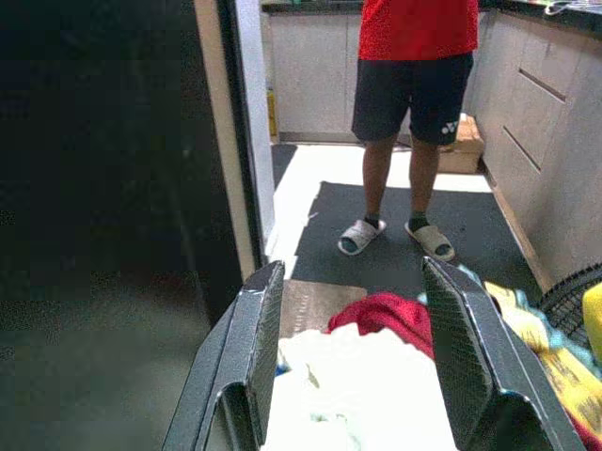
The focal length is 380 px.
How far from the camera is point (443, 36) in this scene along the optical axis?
3.358ft

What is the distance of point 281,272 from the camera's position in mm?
111

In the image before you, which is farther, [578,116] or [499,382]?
[578,116]

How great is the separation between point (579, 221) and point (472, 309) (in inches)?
47.34

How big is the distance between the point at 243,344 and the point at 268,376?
0.051ft

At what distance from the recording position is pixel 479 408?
70 mm

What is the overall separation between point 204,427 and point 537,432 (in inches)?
2.11

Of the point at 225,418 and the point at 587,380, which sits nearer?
the point at 225,418

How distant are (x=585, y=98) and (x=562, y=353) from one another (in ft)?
3.385

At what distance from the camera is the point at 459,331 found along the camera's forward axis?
0.267ft

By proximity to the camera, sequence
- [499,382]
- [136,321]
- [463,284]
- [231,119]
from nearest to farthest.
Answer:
[499,382], [463,284], [136,321], [231,119]

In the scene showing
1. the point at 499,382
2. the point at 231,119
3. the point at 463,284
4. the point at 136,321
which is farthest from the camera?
the point at 231,119

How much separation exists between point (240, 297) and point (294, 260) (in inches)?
51.41

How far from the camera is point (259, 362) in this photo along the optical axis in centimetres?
7.6

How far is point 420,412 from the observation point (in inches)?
10.92

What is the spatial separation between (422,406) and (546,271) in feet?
3.818

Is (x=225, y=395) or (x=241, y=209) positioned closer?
(x=225, y=395)

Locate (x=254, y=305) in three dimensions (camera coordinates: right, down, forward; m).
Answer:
(-0.011, 0.018, 0.084)

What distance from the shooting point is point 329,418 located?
0.290m

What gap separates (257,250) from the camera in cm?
124.6

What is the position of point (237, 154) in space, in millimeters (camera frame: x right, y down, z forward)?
(-179, -194, 1045)

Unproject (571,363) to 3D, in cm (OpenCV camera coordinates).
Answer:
(20.5, 10.5, 29.0)

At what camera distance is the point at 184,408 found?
0.213 feet
